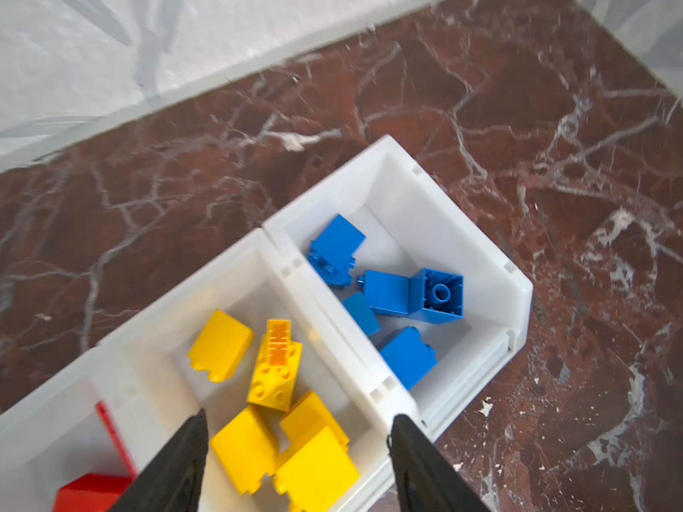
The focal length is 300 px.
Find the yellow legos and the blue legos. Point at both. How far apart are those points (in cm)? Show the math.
Yellow legos: pixel (221, 344), depth ≈ 22.4 cm
Blue legos: pixel (436, 297), depth ≈ 23.0 cm
Offset across the image ≈ 16.7 cm
Depth offset = 23.0 - 22.4 = 0.6 cm
Total distance = √(offset across the image² + depth offset²) = √(16.7² + 0.6²) = 16.7 cm
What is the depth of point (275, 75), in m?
0.348
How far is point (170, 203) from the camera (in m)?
0.296
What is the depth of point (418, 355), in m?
0.224
